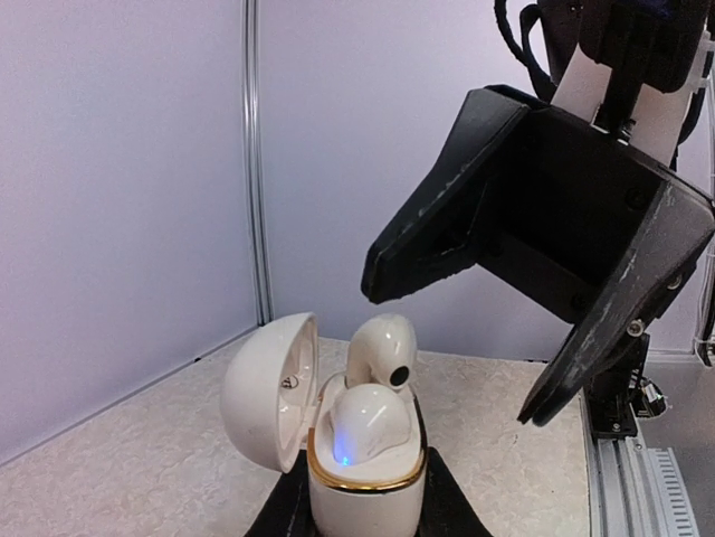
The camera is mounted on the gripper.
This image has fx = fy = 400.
> Given the open charging case at x=360, y=483 and the spot at pixel x=445, y=395, return the one farther from the camera.
The spot at pixel x=445, y=395.
> How far back is the spot at pixel x=323, y=73 relative to the spot at pixel x=345, y=421, as seen by the camera?
748 millimetres.
> Estimate the camera's range to the spot at pixel x=170, y=479.
402 millimetres.
> how far between the open charging case at x=360, y=483 and the spot at pixel x=64, y=516
492 millimetres.
> does the camera sit more than 150 millimetres from the spot at pixel x=64, y=516
True or false?
True.
> Need depth of the spot at pixel x=222, y=71 from the camera.
801 millimetres.
> Estimate the camera's range to the spot at pixel x=36, y=359.
460 millimetres.
